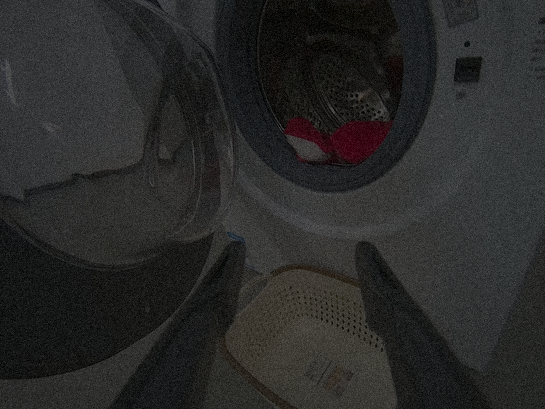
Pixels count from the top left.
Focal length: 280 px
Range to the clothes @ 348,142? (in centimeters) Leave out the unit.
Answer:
47.0
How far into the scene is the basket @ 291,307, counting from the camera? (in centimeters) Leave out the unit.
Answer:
58.7
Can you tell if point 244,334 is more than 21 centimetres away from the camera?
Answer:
yes
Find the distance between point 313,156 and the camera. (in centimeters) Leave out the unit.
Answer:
50.9
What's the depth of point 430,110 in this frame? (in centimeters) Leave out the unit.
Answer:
30.3
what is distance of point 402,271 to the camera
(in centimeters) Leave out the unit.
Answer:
40.8
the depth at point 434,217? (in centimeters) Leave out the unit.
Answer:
33.4
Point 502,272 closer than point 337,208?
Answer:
yes
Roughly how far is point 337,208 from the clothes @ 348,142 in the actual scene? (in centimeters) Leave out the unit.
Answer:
11.2
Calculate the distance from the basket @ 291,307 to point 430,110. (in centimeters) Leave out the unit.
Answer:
45.4
